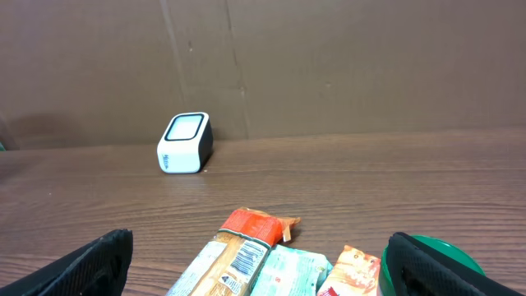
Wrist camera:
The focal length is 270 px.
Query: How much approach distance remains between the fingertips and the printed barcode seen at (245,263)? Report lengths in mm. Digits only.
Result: 130
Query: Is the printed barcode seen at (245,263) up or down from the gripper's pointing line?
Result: down
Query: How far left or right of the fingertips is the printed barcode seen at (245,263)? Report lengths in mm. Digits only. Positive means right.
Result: -17
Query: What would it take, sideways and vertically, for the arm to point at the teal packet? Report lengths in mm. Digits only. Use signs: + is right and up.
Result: [+34, -157]
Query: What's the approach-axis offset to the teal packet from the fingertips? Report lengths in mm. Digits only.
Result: 122
